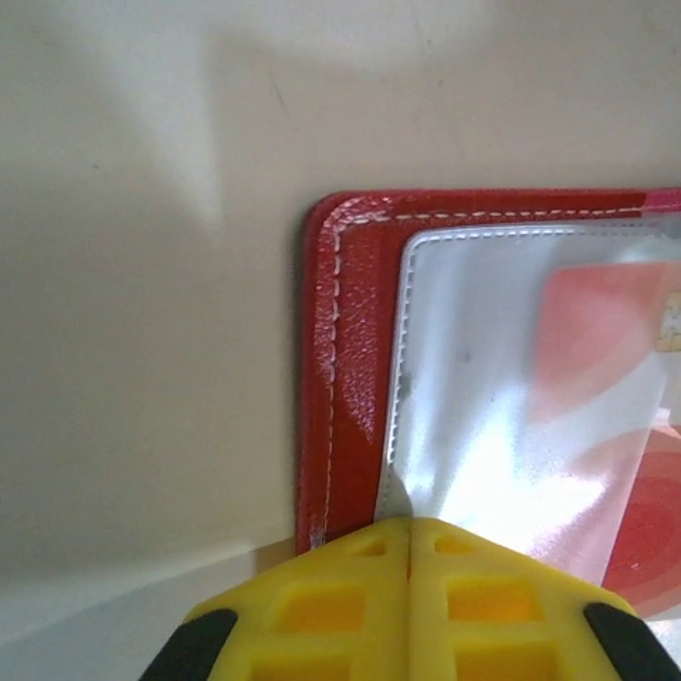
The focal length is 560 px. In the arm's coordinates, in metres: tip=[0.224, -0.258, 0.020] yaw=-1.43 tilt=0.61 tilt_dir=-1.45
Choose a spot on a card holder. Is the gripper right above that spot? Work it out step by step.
Card holder: at (346, 355)
Going straight down, the gripper lands at: (398, 535)
Gap right in the image ≈ -0.009 m
Gap up in the image ≈ 0.039 m
Image right, in the arm's axes = (cos(yaw), sin(yaw)) = (cos(-1.43), sin(-1.43)) = (0.140, -0.990)
Image up, in the arm's axes = (-sin(yaw), cos(yaw)) = (0.990, 0.140)
Move = gap right × image right + gap up × image up = -0.009 × (0.140, -0.990) + 0.039 × (0.990, 0.140) = (0.037, 0.014) m
Target = tip + move = (0.224, -0.258) + (0.037, 0.014) = (0.261, -0.244) m
Length of the move = √(0.037² + 0.014²) = 0.040 m
Lined up (within 0.02 m)? 0.040 ≥ 0.02, so no
